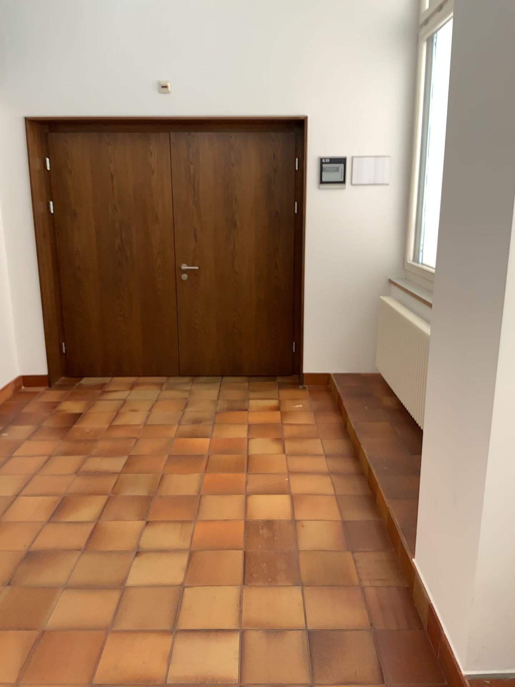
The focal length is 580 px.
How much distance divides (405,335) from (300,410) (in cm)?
99

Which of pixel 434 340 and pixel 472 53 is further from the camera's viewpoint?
pixel 434 340

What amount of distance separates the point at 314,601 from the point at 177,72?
12.6ft

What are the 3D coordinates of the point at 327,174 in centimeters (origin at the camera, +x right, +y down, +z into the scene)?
(57, -129, 459)

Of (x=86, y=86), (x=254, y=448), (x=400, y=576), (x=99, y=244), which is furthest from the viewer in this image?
(x=99, y=244)

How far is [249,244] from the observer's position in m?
4.97

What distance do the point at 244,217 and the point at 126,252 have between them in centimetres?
107

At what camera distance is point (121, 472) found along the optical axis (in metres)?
3.42

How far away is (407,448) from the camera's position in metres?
3.52

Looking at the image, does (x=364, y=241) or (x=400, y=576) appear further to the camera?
(x=364, y=241)

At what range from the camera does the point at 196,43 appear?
14.4ft

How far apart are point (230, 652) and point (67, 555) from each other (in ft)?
3.13

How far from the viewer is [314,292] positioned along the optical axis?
4801mm

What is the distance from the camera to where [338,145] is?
4547mm

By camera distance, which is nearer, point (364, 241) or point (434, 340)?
point (434, 340)

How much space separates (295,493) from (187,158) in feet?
9.75

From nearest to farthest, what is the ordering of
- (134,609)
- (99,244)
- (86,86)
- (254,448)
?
(134,609), (254,448), (86,86), (99,244)

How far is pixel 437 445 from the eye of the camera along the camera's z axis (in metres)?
2.04

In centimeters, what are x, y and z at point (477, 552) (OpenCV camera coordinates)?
(66, 65, 173)

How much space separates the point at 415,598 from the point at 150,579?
1103 millimetres

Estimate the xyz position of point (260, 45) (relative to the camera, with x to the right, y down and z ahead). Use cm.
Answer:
(3, -221, 439)

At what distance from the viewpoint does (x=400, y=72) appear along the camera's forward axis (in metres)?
4.44

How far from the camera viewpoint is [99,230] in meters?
4.97
